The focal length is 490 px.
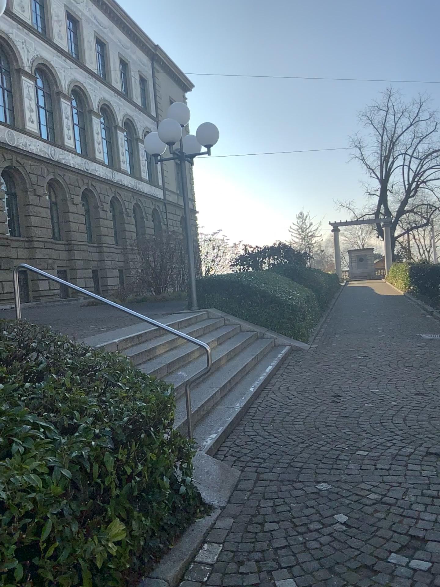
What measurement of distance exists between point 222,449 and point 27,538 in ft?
8.59

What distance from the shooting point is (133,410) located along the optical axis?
2779mm

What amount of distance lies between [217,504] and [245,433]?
1358mm

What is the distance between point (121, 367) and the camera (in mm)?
3324

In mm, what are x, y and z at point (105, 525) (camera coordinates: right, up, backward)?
(-536, -1124, -2299)

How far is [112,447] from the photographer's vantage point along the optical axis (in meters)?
2.56

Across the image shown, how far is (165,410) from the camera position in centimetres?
313

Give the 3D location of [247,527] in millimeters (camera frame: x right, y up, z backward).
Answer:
(177, -1491, -3021)

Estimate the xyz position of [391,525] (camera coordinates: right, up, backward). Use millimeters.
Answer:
(1029, -1416, -2898)

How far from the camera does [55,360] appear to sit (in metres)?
3.00

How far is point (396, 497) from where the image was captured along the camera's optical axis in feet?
10.6

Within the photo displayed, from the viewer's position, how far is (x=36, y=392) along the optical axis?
8.32ft

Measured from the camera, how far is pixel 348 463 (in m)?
3.84

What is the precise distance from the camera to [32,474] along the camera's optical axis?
6.58 feet

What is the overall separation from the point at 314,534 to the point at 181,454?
938mm
